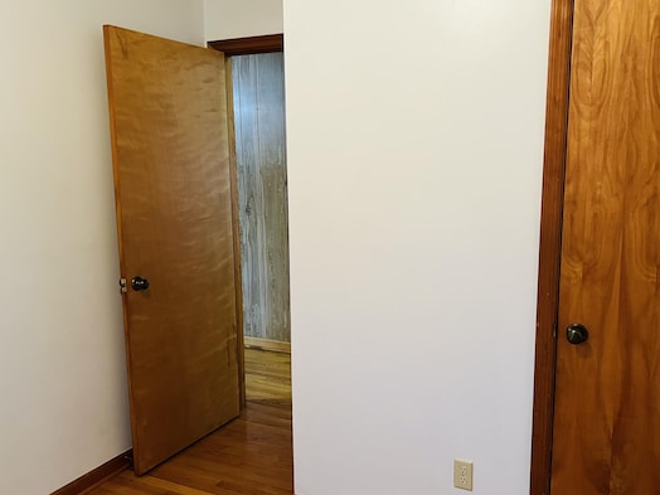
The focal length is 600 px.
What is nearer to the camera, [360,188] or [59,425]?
[360,188]

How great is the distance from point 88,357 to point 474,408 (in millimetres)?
1689

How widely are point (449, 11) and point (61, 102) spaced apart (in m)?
1.60

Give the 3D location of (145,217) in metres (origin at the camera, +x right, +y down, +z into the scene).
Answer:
(-0.83, -0.14, 2.73)

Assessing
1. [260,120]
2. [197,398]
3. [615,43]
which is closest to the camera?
[615,43]

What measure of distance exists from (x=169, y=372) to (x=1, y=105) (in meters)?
1.39

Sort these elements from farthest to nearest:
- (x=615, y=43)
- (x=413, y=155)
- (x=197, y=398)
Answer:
(x=197, y=398)
(x=413, y=155)
(x=615, y=43)

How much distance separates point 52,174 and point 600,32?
208cm

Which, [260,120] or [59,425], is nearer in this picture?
[59,425]

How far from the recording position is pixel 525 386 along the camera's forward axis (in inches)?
77.8

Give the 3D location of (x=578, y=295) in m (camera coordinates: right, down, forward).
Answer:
(0.78, 0.15, 1.84)

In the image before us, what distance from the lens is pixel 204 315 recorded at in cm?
315

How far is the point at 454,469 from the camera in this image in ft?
7.01

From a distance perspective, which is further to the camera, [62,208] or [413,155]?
[62,208]

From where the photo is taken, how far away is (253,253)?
4567 millimetres

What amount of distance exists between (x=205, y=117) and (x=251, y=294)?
1893mm

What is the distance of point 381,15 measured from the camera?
205 cm

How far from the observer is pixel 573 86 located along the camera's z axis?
1.77 m

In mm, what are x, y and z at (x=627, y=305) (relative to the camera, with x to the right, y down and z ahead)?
(906, 176, 1781)

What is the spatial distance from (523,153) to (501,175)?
10cm

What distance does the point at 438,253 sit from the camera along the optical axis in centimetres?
206

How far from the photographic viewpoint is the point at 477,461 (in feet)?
6.86

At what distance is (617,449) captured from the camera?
6.08 feet
